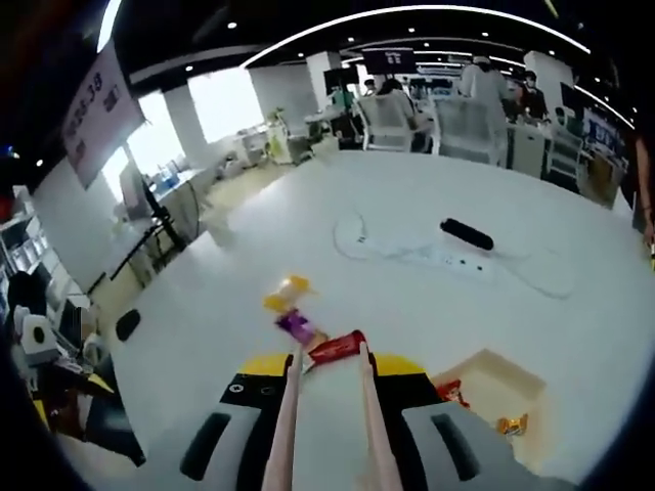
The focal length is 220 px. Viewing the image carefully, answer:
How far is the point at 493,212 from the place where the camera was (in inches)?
16.54

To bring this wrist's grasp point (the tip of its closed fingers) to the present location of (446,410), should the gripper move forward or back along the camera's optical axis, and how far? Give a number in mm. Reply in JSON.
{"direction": "back", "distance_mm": 76}

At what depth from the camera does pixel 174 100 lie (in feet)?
8.616

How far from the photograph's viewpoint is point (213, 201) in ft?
10.288

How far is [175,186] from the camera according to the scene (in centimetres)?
167.7

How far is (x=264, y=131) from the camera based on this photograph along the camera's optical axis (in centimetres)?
355.3

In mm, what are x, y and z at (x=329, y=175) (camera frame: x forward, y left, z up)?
(747, 5, 280)

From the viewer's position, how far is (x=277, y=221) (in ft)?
1.864

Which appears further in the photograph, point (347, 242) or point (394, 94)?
point (394, 94)

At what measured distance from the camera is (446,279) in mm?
320

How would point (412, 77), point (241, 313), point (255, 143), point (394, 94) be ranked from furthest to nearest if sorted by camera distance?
1. point (412, 77)
2. point (255, 143)
3. point (394, 94)
4. point (241, 313)

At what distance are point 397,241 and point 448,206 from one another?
0.194 meters

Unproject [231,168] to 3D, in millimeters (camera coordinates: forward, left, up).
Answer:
(3885, 2013, 1739)

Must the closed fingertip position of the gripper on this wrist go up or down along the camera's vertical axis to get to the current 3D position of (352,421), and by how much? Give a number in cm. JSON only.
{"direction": "down", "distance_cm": 13.9}

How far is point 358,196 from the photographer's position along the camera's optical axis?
0.580m

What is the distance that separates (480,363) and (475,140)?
1.514 metres

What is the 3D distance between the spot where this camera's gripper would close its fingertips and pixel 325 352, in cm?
15.1

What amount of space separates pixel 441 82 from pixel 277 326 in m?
6.924

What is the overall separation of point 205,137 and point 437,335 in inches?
190.97

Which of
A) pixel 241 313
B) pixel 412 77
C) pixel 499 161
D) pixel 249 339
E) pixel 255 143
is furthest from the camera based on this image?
pixel 412 77

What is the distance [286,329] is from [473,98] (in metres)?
1.547

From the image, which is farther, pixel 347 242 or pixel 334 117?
pixel 334 117

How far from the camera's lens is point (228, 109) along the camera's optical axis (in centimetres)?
360.3

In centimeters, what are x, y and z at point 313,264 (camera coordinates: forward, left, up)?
(41.1, 3.2, -2.1)

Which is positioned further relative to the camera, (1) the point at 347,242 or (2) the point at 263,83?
(2) the point at 263,83

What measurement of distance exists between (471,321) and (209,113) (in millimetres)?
5081

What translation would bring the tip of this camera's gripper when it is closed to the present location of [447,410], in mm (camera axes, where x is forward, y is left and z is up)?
(-76, -29, 2)
